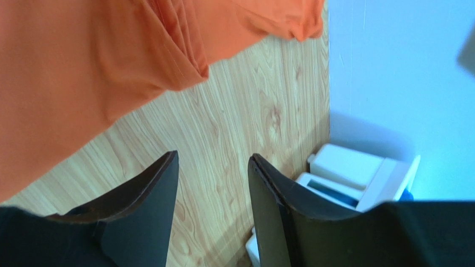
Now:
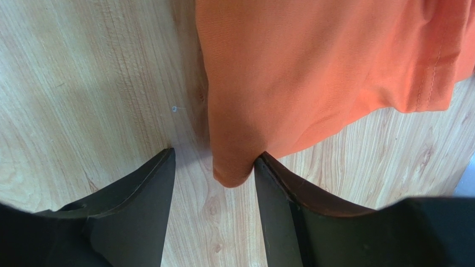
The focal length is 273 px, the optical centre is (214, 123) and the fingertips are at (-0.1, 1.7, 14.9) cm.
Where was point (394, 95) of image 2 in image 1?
[152, 79]
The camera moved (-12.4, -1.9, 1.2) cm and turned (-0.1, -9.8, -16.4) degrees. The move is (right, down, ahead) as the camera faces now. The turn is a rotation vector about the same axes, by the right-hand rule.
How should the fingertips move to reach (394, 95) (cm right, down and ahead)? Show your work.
In image 1: (152, 79)
Lens distortion: small
Without the rotation = (152, 79) rotated by (0.1, 9.8, 16.4) degrees = (214, 71)
Shift in x = 214 - 394 = -180 px
Pixels from centre = 214 - 214 = 0 px
Depth = (focal length * move right - pixels from centre * move ahead) / shift = (273 * (-12.4) - 0 * 1.2) / (-180) = (-3385.2 - 0) / (-180) = -3385.2 / (-180) = 18.8 cm
Right of the camera ≈ 12.6 cm
Down from the camera ≈ -2.0 cm
Offset = (right, down, depth) - fingertips = (12.6, -2.0, 18.8) - (-0.1, 1.7, 14.9) = (12.7, -3.7, 3.9) cm
Would closing now pinch that exact spot? no
